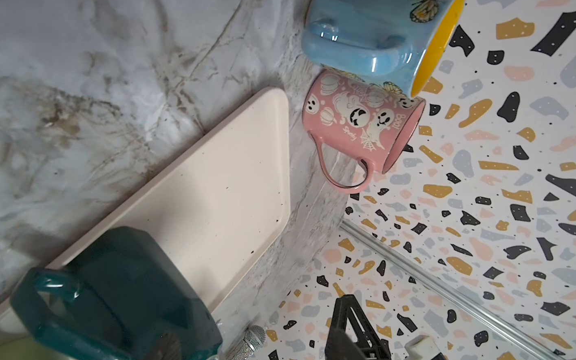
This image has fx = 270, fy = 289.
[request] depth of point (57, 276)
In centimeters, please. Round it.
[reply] Its depth is about 15 cm.
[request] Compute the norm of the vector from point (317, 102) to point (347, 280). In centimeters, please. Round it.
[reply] Straight line: 72 cm.
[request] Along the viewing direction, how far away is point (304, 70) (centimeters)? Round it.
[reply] Roughly 32 cm.
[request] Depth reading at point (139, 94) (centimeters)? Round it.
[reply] It's about 17 cm away.
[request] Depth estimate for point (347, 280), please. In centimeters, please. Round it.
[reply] About 93 cm from the camera.
